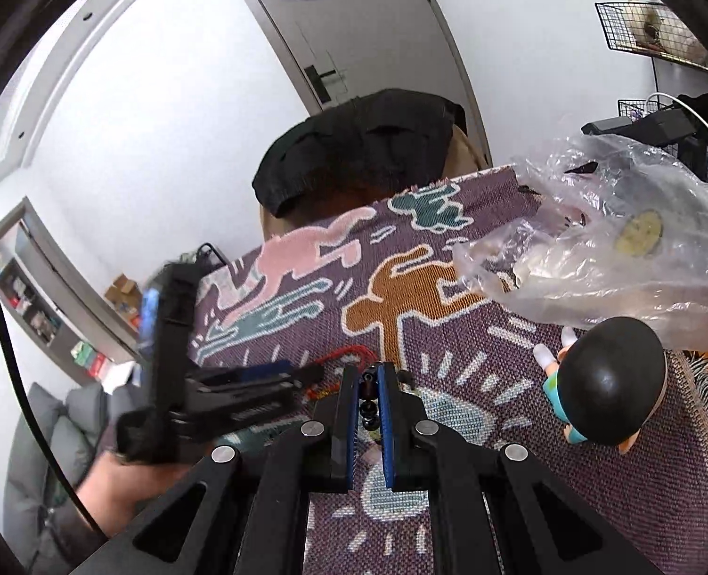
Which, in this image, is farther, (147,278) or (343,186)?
(147,278)

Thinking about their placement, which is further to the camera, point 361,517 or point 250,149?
point 250,149

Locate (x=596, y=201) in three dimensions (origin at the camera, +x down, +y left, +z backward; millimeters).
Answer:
(-73, -196, -168)

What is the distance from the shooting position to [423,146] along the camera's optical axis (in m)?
0.509

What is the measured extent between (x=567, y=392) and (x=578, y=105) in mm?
894

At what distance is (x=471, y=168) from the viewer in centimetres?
52.3

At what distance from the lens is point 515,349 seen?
0.639 feet

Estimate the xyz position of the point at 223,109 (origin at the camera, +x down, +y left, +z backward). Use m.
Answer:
(-1.014, 0.749, -1.297)

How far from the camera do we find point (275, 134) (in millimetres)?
1432

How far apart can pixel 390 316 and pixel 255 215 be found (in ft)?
5.582

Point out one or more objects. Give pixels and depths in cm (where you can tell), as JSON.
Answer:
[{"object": "crumpled clear plastic bag", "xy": [612, 252]}, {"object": "big-headed figurine", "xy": [602, 379], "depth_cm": 8.6}, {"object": "red cord", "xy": [362, 350]}]

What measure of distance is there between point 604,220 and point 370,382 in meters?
0.208

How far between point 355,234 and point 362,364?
22.1cm

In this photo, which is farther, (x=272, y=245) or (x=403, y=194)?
(x=272, y=245)

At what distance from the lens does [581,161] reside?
195 millimetres

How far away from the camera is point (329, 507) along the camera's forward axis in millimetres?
165

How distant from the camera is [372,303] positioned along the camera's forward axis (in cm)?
30.2

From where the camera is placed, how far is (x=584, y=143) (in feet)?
0.609
